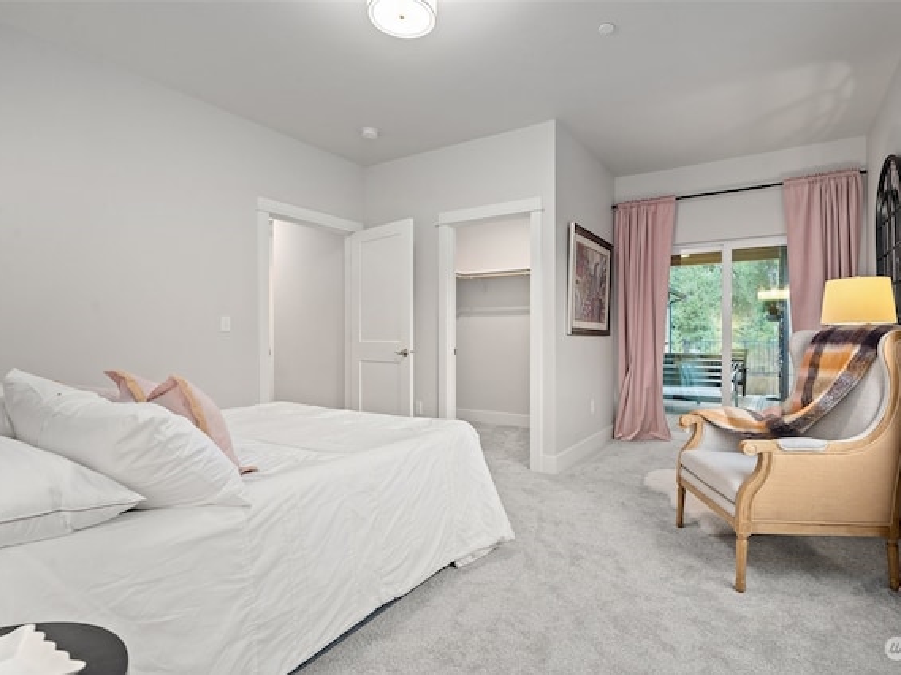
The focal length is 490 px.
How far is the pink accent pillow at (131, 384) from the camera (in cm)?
166.0
